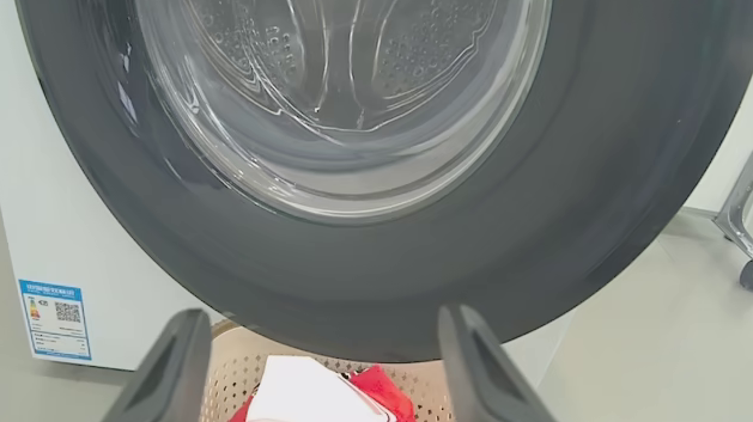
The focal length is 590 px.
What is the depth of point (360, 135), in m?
0.533
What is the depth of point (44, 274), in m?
0.598
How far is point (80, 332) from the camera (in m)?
0.629
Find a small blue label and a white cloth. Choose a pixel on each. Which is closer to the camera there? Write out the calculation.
Small blue label: at (52, 300), depth ≈ 61.2 cm
White cloth: at (307, 404), depth ≈ 52.9 cm
Comparison: 52.9 < 61.2
Answer: white cloth
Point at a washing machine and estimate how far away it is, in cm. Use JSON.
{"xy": [365, 25], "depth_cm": 51.0}
